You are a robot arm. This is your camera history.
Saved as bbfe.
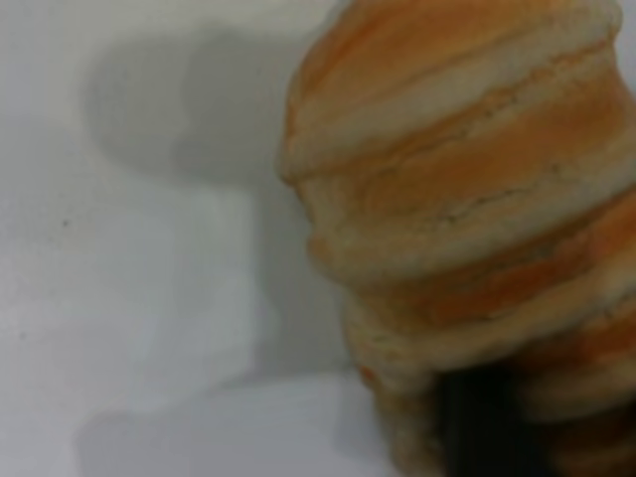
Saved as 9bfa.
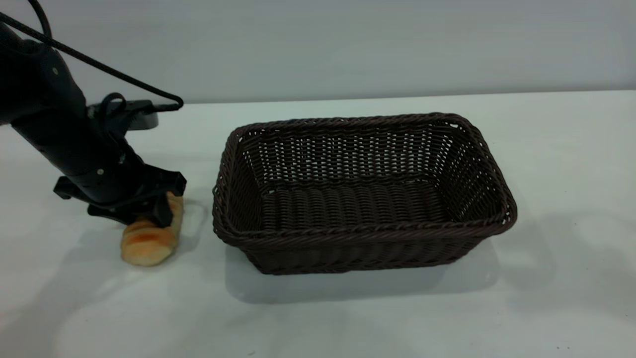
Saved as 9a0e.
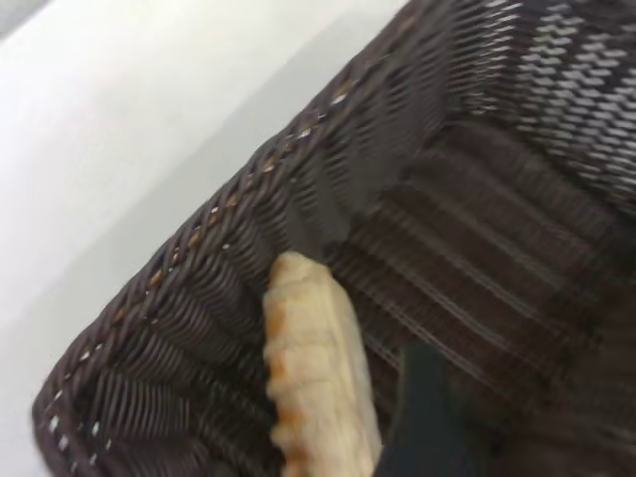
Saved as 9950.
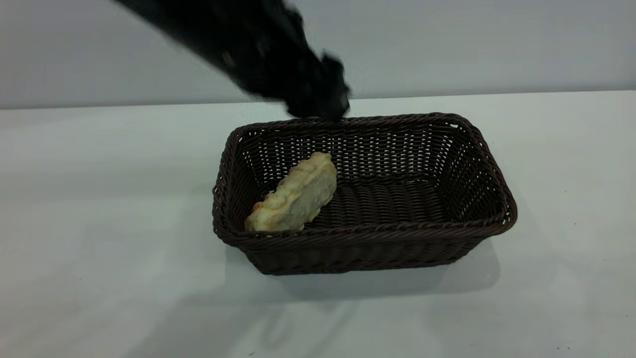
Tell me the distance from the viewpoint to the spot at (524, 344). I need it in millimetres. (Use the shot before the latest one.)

327 millimetres

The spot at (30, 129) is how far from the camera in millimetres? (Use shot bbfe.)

117 millimetres

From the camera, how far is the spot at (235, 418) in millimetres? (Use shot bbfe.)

130 millimetres

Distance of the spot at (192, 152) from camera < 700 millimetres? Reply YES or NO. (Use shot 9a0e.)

YES

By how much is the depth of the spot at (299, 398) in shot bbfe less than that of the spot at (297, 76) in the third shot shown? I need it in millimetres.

250 millimetres

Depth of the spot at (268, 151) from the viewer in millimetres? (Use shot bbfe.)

124 millimetres

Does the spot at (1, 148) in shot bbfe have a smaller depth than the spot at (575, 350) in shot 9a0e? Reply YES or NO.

YES

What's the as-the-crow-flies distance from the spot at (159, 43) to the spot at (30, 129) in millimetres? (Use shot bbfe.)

30 millimetres

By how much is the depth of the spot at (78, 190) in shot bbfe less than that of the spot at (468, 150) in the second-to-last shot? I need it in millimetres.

242 millimetres

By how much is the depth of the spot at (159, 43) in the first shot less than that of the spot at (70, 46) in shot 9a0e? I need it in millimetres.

268 millimetres

